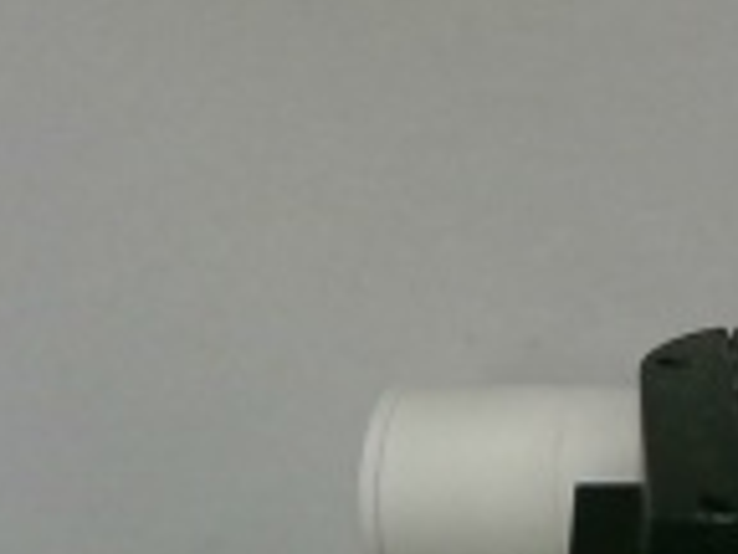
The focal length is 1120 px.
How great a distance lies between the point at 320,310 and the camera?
16.1 centimetres

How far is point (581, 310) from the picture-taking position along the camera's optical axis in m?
0.147

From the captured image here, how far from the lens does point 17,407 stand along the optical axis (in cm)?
16.9

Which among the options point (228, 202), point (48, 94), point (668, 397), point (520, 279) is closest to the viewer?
point (668, 397)

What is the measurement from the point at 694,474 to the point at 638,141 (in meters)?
0.088

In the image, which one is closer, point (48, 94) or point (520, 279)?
point (520, 279)

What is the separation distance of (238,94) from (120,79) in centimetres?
2.3

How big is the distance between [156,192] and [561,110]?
6.3 centimetres

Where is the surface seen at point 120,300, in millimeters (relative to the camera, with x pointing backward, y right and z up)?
(-174, -34, -4)

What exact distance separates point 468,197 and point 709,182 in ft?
0.114

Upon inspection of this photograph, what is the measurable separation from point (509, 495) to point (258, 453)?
0.059m

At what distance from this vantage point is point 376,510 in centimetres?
12.2

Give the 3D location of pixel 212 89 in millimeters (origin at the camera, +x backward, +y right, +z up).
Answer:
(-191, -23, 30)

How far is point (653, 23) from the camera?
16.8 centimetres

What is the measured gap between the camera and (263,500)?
0.148 meters

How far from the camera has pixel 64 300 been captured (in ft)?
0.581

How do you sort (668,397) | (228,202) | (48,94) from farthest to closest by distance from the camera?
(48,94), (228,202), (668,397)

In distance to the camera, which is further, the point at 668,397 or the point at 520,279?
the point at 520,279

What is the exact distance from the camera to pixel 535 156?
16.2 centimetres

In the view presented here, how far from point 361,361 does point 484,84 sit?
0.049 meters

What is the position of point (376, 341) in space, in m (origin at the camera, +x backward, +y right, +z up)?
(-0.155, 0.002, -0.009)

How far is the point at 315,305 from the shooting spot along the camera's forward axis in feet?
0.530

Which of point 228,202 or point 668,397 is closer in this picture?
point 668,397
